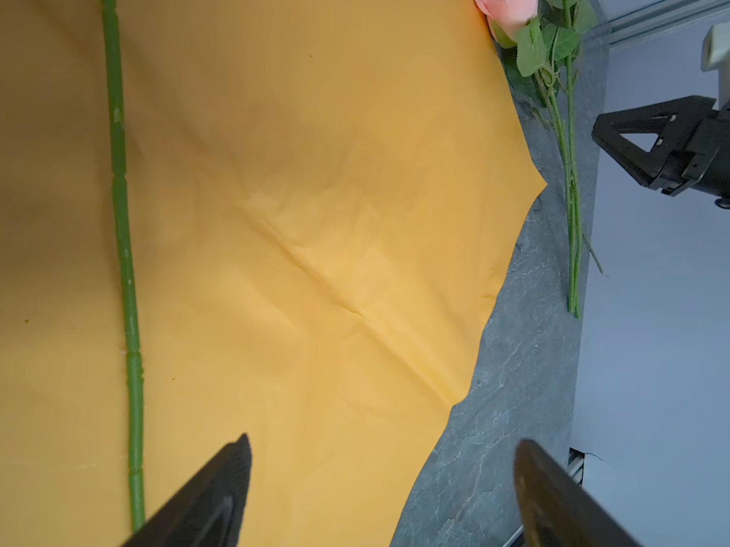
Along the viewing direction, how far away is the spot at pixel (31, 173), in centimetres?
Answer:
The range from the camera to the spot at pixel (31, 173) is 12.4 cm.
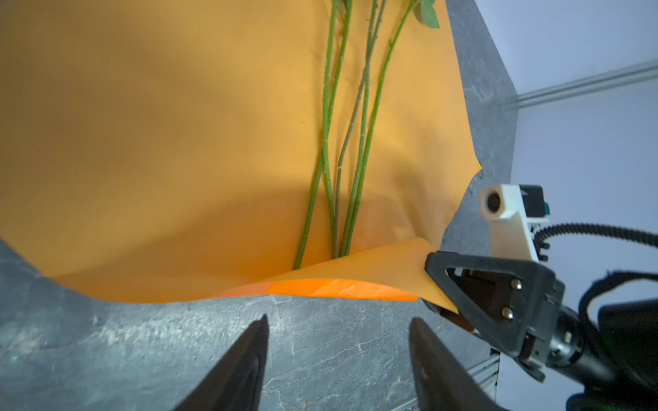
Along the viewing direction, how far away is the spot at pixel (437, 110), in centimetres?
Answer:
The range from the camera to the spot at pixel (437, 110) is 38.5 cm.
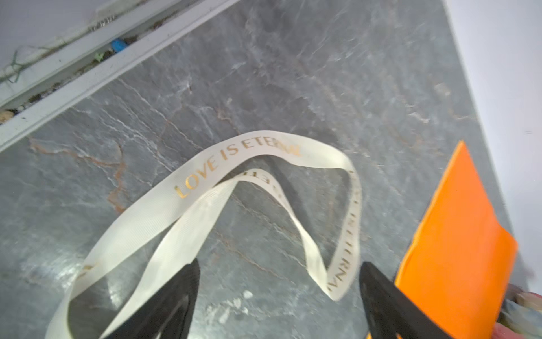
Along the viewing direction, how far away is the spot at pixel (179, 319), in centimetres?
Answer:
The range from the camera to the spot at pixel (179, 319) is 8.2 cm.
